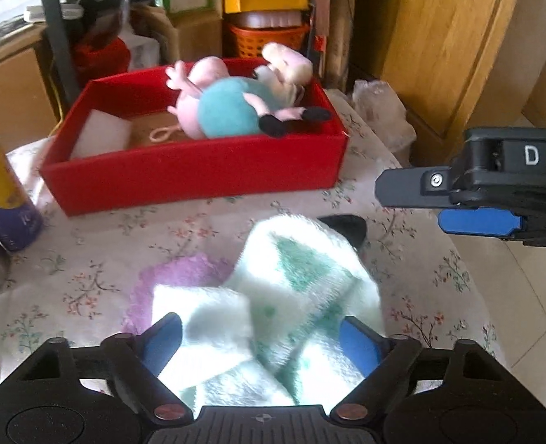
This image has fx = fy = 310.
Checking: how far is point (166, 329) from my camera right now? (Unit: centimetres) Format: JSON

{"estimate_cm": 10.6}

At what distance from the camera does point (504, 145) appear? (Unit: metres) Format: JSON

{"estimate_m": 0.078}

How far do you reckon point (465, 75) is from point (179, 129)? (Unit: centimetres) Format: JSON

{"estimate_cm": 59.6}

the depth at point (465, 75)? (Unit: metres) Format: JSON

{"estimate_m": 0.521}

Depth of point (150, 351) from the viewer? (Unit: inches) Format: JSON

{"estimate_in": 3.6}

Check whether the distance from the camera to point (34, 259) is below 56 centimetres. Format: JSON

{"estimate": true}

